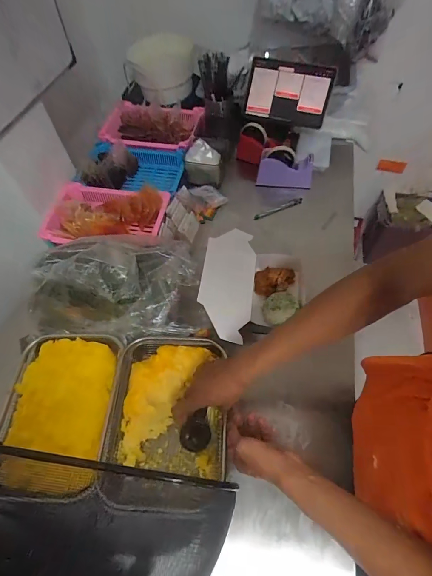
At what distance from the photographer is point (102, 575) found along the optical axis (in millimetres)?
389

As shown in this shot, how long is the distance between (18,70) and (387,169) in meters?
1.430

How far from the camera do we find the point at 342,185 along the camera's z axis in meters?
1.118

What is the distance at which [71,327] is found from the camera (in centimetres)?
65.7

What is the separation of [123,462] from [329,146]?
1050mm

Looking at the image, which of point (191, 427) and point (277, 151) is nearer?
point (191, 427)

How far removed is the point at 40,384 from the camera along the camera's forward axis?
2.016 ft

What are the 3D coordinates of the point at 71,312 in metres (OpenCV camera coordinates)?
(-0.290, 0.049, 0.642)

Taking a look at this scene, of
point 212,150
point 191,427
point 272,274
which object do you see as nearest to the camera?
point 191,427

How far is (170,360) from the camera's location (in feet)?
2.114

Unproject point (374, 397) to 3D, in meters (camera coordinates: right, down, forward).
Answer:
(0.233, 0.160, 0.469)

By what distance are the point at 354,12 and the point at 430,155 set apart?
76.3 cm

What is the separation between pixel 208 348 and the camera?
0.659m

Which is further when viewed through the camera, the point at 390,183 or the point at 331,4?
the point at 390,183

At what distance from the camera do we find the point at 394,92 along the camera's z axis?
3.796 feet

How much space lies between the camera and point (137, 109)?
40.33 inches

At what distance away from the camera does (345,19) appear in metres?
0.846

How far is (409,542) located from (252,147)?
0.935 m

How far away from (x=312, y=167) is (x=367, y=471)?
74.6cm

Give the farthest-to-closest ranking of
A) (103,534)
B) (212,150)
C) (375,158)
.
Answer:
(375,158) → (212,150) → (103,534)

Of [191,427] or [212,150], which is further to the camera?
[212,150]

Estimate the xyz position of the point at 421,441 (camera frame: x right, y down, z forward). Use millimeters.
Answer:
(241, 180, 376)

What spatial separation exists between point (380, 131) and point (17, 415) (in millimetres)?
1500
